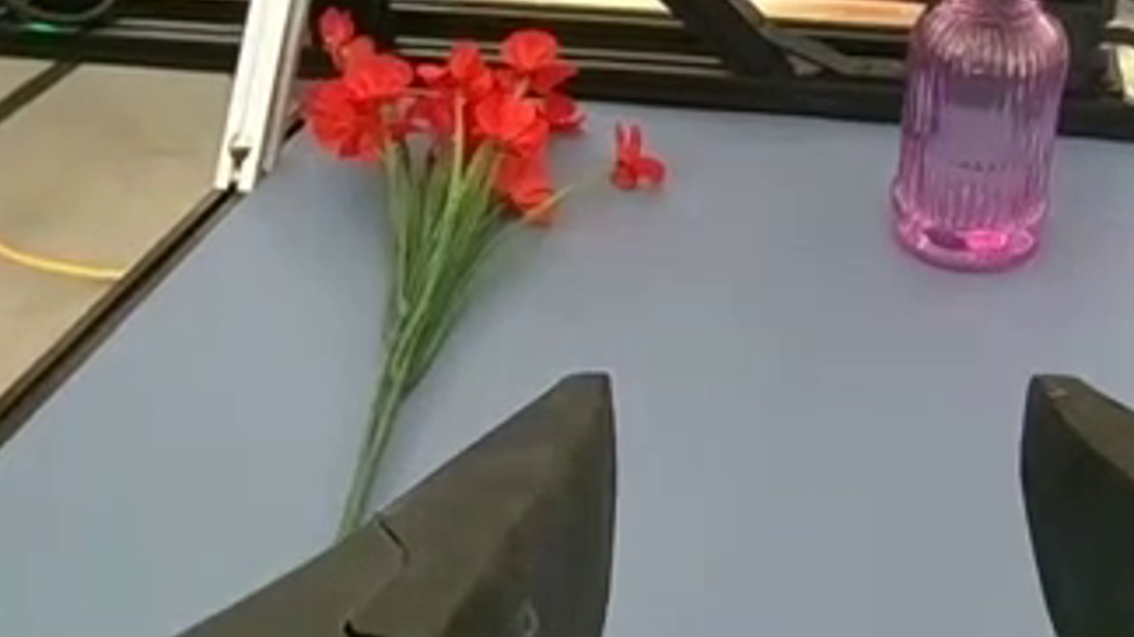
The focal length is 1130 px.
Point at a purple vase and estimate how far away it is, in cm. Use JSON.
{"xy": [974, 110], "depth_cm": 42.8}
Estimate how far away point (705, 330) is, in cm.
43.3
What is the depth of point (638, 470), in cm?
37.6
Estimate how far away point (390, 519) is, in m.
0.074
